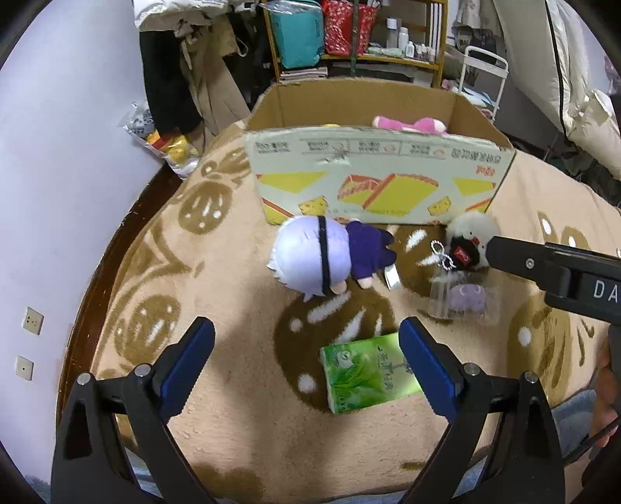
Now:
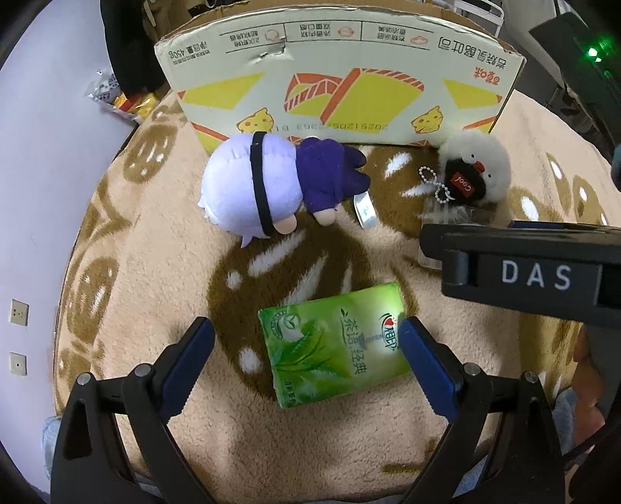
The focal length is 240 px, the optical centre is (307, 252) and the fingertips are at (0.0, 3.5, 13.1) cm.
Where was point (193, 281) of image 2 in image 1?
[261, 324]
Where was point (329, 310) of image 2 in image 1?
[370, 347]
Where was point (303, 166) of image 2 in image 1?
[353, 246]
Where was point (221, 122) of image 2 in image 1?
[287, 201]
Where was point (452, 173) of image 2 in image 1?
[455, 247]
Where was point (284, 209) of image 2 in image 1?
[339, 277]
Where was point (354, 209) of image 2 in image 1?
[384, 276]
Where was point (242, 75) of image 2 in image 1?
[310, 171]
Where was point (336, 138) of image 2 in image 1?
[372, 220]
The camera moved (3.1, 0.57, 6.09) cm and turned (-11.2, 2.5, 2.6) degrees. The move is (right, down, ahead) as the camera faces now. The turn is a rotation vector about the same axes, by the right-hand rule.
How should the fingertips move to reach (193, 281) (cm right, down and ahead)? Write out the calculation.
In image 1: (261, 324)
Lens distortion: too large to triangulate
Depth by eye ≈ 15.3 cm
Right of the camera ≈ -7.9 cm
Down from the camera ≈ 2.0 cm
From the fingertips = (right, down, depth) − fingertips = (-7.9, 2.0, 15.3) − (0.0, 3.5, 13.1) = (-7.9, -1.5, 2.2) cm
If I closed now, would that point be between the fingertips? no
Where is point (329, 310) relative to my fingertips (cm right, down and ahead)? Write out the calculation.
In image 1: (370, 347)
Lens distortion: too large to triangulate
Depth by eye ≈ 11.2 cm
Right of the camera = (x − centre x) × depth ÷ focal length = (329 − 307) × 11.2 ÷ 240 = 1.0 cm
Down from the camera = (y − centre y) × depth ÷ focal length = (310 − 252) × 11.2 ÷ 240 = 2.7 cm
From the fingertips = (right, down, depth) − fingertips = (1.0, 2.7, 11.2) − (0.0, 3.5, 13.1) = (1.0, -0.8, -1.9) cm
If I closed now, would that point be between the fingertips? maybe
